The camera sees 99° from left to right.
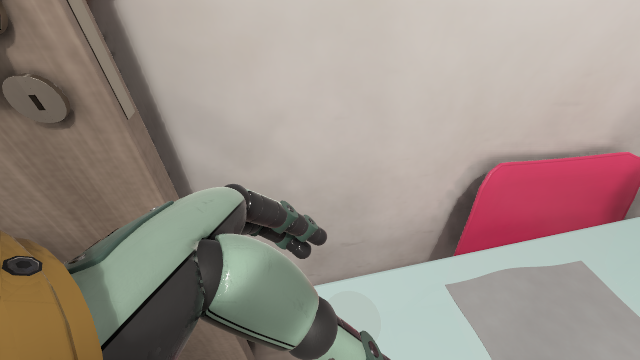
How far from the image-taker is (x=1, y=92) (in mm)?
266

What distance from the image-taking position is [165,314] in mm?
55

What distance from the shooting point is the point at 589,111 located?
1.795ft

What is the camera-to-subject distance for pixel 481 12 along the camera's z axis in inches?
15.76

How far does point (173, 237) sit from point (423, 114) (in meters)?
0.50

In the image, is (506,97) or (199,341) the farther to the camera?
(199,341)

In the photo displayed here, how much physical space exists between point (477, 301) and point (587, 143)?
1.552 feet

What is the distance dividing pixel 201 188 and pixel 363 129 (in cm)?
33.3

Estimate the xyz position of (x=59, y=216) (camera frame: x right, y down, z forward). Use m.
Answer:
(-0.352, 0.049, 0.374)

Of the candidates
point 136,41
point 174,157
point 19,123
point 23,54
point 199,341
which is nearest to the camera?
point 23,54

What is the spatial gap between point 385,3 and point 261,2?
166 mm

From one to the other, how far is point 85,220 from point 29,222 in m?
0.07

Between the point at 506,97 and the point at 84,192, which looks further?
the point at 506,97

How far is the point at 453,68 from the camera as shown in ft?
1.48

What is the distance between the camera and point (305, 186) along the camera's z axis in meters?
0.58

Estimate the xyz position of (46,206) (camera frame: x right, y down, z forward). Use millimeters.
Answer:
(-356, 35, 360)

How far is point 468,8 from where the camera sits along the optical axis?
394 millimetres

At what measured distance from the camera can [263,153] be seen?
509 millimetres

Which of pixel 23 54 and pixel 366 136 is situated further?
pixel 366 136

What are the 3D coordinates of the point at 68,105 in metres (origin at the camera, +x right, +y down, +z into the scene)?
(-0.253, -0.075, 0.278)

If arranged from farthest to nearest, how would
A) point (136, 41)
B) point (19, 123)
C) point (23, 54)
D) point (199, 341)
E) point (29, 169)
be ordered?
point (199, 341) → point (136, 41) → point (29, 169) → point (19, 123) → point (23, 54)

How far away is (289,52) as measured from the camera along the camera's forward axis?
401mm

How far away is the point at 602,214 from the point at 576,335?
1.444ft
